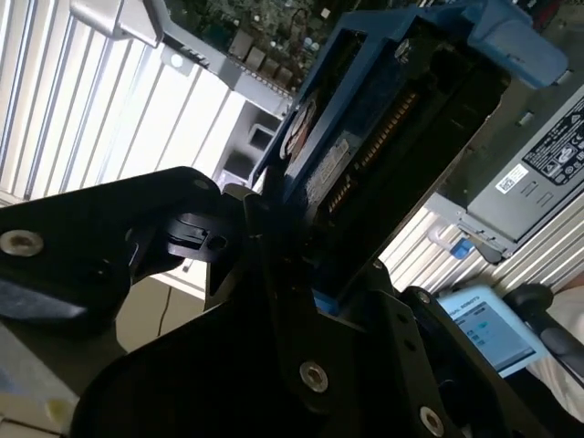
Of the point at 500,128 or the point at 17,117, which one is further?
the point at 17,117

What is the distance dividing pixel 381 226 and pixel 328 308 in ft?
0.10

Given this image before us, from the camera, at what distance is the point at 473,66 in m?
0.08

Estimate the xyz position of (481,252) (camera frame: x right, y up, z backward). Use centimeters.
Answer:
(19.3, -3.5, -36.5)

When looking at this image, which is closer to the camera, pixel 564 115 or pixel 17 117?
pixel 564 115

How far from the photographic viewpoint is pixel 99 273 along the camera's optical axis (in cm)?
6.8

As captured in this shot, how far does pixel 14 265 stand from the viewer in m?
0.06

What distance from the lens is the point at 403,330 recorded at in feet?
0.29

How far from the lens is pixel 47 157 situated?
1.554 feet

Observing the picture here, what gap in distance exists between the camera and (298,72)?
38.9cm

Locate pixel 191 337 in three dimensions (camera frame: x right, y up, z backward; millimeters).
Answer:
(-20, -23, -70)

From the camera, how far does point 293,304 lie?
7.9 centimetres

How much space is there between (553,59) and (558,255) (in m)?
0.59

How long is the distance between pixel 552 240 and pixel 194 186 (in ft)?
1.96

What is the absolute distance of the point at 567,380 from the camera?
32.01 inches

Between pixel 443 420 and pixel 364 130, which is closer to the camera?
pixel 443 420

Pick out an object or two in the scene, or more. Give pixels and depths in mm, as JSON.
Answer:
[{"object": "blue-framed disk", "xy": [365, 155], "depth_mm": 99}]

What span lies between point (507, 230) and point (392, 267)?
242mm
